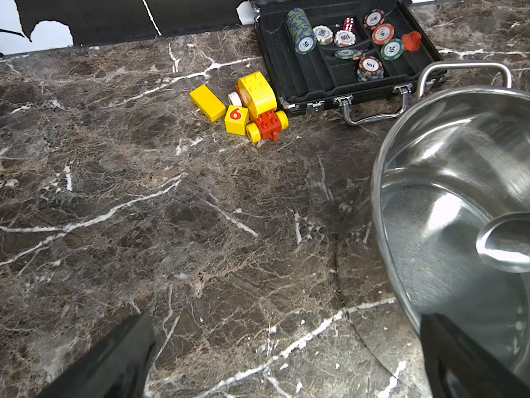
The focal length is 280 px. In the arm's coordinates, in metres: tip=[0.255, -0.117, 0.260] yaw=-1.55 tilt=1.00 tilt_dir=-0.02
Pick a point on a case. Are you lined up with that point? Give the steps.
Case: at (307, 74)
Spot straight below the gripper: (272, 337)
Gap right in the image: about 0.054 m
Gap up in the image: about 0.365 m
Image right, in the arm's axes = (cos(yaw), sin(yaw)) = (cos(-1.55), sin(-1.55)) = (0.021, -1.000)
Image up, in the arm's axes = (-sin(yaw), cos(yaw)) = (1.000, 0.021)
Move = gap right * image right + gap up * image up = 0.054 * (0.021, -1.000) + 0.365 * (1.000, 0.021) = (0.366, -0.046) m
Goal = tip + move = (0.255, -0.117) + (0.366, -0.046) = (0.621, -0.163) m
Distance to move = sqrt(0.366^2 + (-0.046)^2) = 0.369 m
Lined up (within 0.02 m)? 0.369 >= 0.02, so no
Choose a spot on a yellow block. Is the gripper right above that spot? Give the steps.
Yellow block: at (236, 120)
Spot straight below the gripper: (272, 337)
Gap right in the image: about -0.058 m
Gap up in the image: about 0.257 m
Image right, in the arm's axes = (cos(yaw), sin(yaw)) = (cos(-1.55), sin(-1.55)) = (0.021, -1.000)
Image up, in the arm's axes = (-sin(yaw), cos(yaw)) = (1.000, 0.021)
Move = gap right * image right + gap up * image up = -0.058 * (0.021, -1.000) + 0.257 * (1.000, 0.021) = (0.256, 0.063) m
Goal = tip + move = (0.255, -0.117) + (0.256, 0.063) = (0.511, -0.054) m
Distance to move = sqrt(0.256^2 + 0.063^2) = 0.264 m
Lined up (within 0.02 m)? 0.264 >= 0.02, so no
